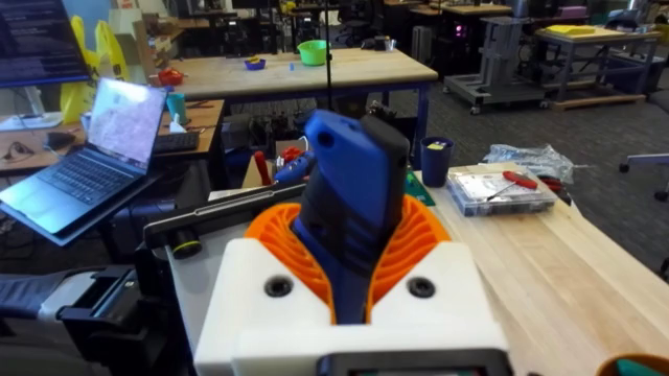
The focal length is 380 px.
Prompt: Identify whichever of pixel (175, 308) and pixel (587, 75) lies farther from the camera.
A. pixel (587, 75)
B. pixel (175, 308)
Response: A.

Prompt: Identify whichever of pixel (60, 125) and pixel (543, 111) lies farther from the camera.
A. pixel (543, 111)
B. pixel (60, 125)
Response: A.

Prompt: Identify whichever of pixel (508, 170) and pixel (544, 251) lies farther from the camera.
A. pixel (508, 170)
B. pixel (544, 251)
Response: A.

Prompt: What's the distance to pixel (64, 228) from the camera position?
A. 38 centimetres
B. 81 centimetres
Response: B.

Prompt: Measure the straight-line distance from pixel (544, 251) to pixel (543, 111).
A. 162 centimetres
B. 342 centimetres
C. 724 centimetres
Response: B.

